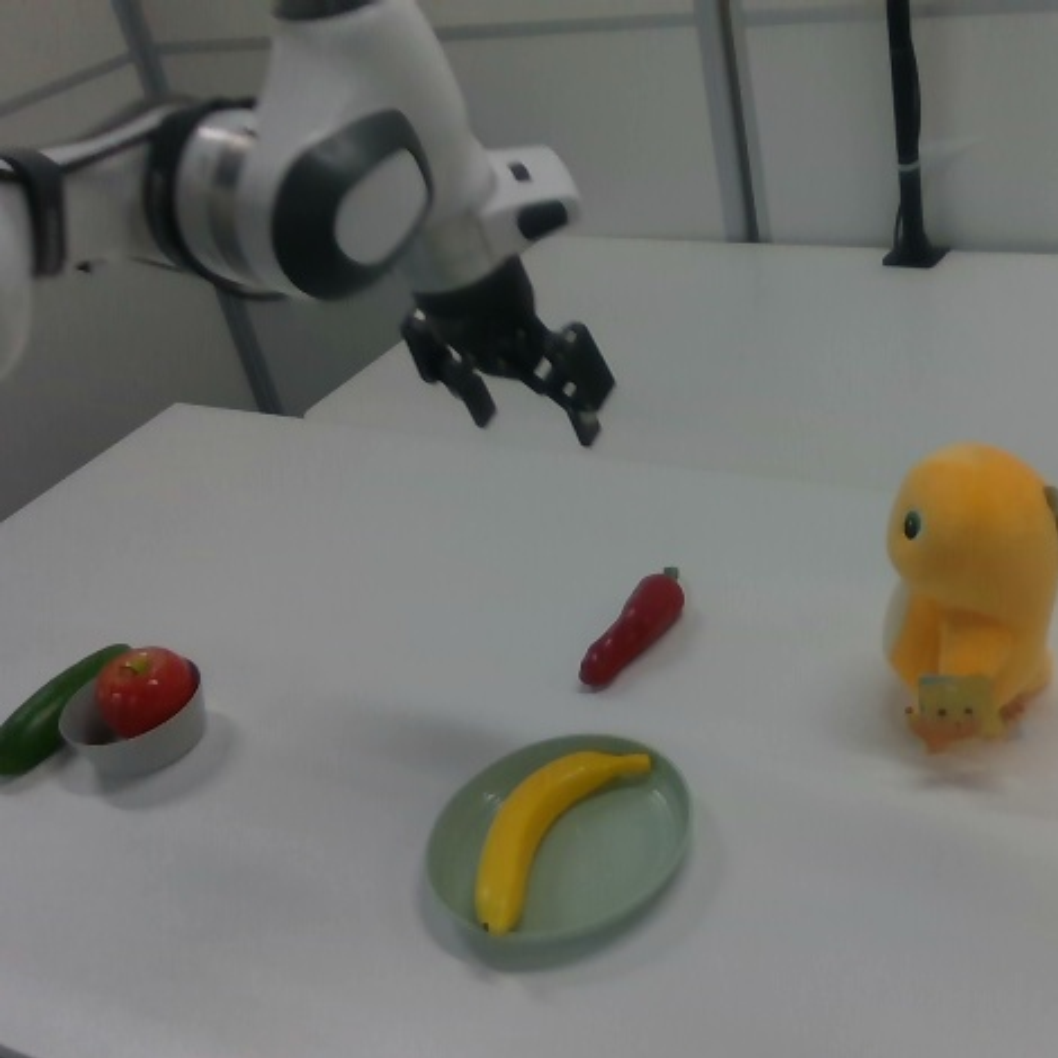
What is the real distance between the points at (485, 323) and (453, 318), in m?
0.020
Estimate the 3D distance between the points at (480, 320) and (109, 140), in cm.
23.7
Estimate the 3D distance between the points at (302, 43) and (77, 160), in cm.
13.5
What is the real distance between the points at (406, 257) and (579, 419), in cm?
18.3
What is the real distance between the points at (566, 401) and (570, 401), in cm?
0.4
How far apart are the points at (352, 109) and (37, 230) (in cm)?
17.4
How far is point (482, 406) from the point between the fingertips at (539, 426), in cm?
4.6
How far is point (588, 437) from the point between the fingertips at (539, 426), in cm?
5.0
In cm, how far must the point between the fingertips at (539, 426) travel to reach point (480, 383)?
5.4
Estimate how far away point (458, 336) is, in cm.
89.8
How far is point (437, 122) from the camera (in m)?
0.785
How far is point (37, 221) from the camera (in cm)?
70.4
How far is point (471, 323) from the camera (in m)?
0.887
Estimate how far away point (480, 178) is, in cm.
83.1
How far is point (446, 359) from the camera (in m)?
1.003
